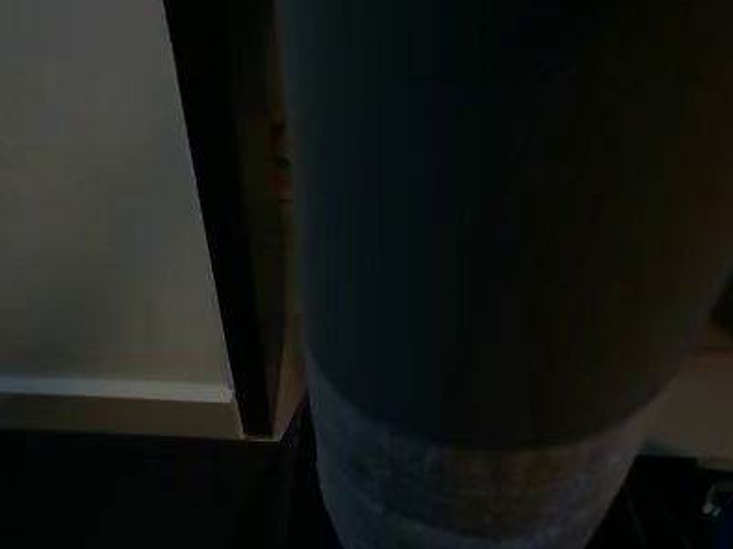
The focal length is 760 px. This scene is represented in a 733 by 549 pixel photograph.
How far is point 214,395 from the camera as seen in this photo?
0.820 meters

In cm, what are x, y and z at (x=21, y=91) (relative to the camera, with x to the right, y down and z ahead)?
(-22.6, -11.9, 50.9)

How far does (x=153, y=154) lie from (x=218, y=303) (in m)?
0.185

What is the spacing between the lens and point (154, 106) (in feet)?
1.690

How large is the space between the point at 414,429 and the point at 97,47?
0.482 metres

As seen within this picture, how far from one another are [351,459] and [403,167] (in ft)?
0.078

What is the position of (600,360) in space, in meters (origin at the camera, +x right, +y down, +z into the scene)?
(0.017, 0.006, 0.055)

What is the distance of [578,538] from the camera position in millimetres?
63

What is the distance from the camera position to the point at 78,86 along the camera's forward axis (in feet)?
1.656

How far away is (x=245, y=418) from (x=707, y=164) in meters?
0.790

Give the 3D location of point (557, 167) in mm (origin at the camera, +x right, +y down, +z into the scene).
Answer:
(12, -7, 47)

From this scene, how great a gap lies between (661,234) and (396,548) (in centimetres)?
3.2

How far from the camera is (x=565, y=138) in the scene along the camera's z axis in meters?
0.046

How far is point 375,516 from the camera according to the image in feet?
0.196

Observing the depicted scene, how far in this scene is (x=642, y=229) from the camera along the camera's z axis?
1.92 inches

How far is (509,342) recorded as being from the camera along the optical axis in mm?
54

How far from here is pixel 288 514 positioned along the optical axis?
6.6 centimetres
